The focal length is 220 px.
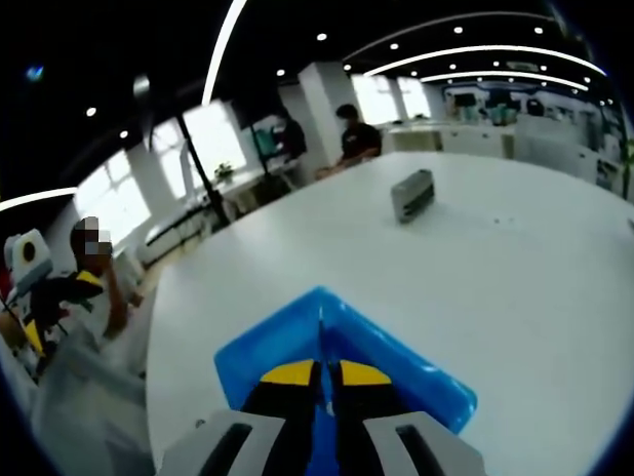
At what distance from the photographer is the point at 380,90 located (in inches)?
169.23

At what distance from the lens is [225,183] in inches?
107.82

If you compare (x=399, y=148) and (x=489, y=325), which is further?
(x=399, y=148)

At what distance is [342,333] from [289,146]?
2.402 metres

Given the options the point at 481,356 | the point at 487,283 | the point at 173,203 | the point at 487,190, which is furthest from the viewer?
the point at 173,203

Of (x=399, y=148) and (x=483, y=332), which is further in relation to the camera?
(x=399, y=148)

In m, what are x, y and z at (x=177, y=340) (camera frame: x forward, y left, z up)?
(0.262, 0.220, -0.154)

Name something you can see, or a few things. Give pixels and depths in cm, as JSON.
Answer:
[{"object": "blue container", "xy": [251, 352], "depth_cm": 17.2}]

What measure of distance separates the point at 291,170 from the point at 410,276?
2205 millimetres

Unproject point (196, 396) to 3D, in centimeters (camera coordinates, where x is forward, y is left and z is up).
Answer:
(16.8, 13.9, -17.5)

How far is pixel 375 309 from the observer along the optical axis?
221mm

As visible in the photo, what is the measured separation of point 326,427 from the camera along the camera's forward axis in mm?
121

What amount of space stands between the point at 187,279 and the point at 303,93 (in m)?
4.727

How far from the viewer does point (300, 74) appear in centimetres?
335.5

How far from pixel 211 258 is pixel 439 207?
53.5 centimetres

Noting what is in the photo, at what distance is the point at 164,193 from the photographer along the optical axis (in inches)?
127.25

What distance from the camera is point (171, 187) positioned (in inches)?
129.21

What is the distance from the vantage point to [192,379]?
192 millimetres
